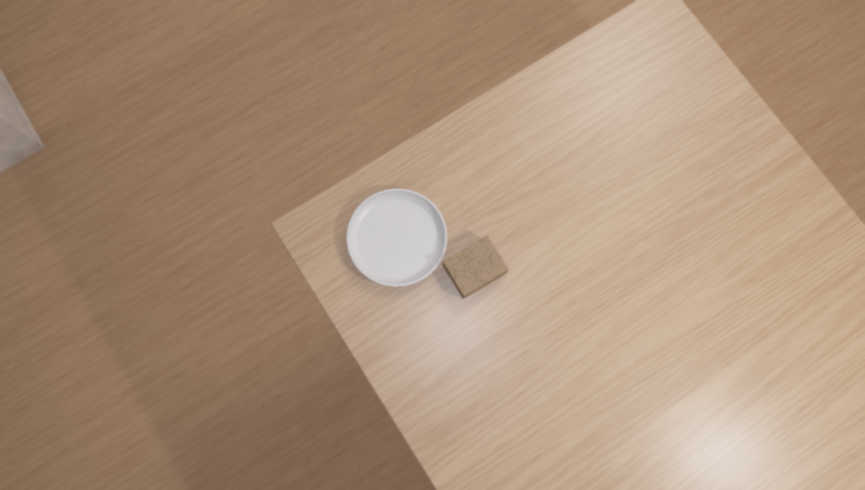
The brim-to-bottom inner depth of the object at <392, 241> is 1.5 centimeters.
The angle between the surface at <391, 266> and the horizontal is 0 degrees.
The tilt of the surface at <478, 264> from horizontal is 0 degrees.
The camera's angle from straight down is 13 degrees.
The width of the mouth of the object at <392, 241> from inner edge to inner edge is 15.6 centimeters.
